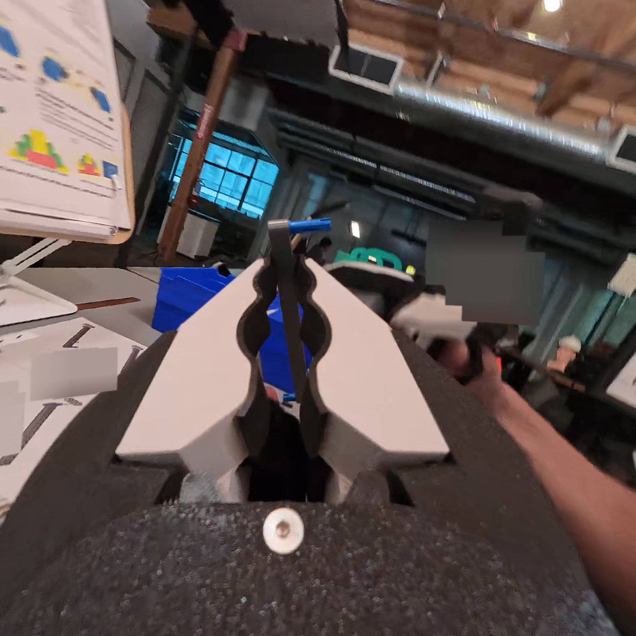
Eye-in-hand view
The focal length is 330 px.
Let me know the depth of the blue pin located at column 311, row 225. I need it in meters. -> Estimated at 0.127 m.
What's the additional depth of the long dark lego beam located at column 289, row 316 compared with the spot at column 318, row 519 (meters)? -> 0.097 m farther.
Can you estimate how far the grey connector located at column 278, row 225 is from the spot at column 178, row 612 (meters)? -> Just about 0.108 m.
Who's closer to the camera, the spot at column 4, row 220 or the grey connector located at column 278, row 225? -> It's the grey connector located at column 278, row 225.
